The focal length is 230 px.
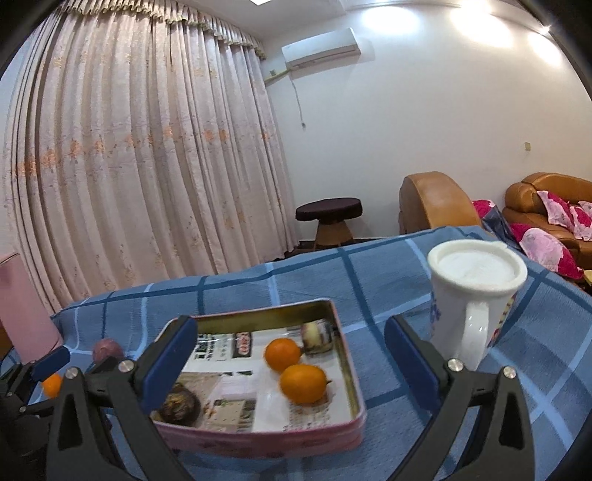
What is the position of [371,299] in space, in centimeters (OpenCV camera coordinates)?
(10.3, 5.8, 26.5)

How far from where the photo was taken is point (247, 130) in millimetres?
1870

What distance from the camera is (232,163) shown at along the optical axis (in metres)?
1.725

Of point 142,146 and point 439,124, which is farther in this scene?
point 439,124

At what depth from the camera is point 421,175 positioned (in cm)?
113.3

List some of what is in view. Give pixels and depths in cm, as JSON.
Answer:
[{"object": "pink tin tray", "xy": [346, 355], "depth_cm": 15.9}, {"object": "white mug", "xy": [476, 292], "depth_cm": 11.6}, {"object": "dark brown fruit", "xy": [180, 403], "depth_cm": 14.9}]

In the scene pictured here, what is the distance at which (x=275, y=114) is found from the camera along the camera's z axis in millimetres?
2248

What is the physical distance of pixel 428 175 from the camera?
1110 millimetres

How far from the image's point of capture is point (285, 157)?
243.2 centimetres

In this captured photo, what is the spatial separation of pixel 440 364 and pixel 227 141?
1936 mm

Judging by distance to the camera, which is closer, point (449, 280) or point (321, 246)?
point (449, 280)

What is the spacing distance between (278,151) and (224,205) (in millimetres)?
1017

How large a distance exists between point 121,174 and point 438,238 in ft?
4.501

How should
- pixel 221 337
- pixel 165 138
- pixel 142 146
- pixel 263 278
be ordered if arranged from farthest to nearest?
pixel 165 138
pixel 142 146
pixel 263 278
pixel 221 337

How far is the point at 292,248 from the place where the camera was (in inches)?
100.95

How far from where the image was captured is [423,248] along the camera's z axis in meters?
0.290

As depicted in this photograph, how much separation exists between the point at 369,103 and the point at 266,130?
110.9 cm

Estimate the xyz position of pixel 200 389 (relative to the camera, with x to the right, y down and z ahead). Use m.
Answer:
(-0.093, 0.143, 0.194)
